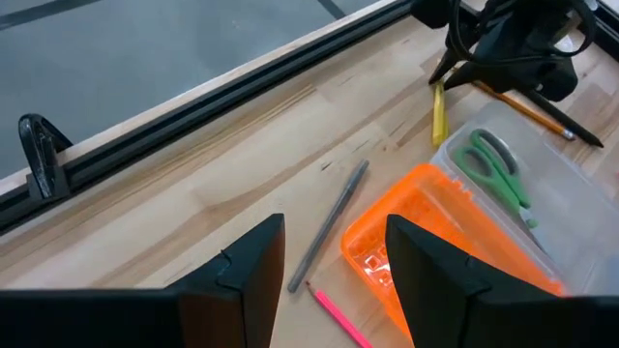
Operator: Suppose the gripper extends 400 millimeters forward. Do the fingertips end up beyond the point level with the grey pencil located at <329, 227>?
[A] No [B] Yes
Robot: B
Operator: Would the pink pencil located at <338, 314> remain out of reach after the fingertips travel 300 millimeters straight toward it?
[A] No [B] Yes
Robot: A
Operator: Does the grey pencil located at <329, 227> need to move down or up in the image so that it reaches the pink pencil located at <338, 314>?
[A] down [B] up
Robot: A
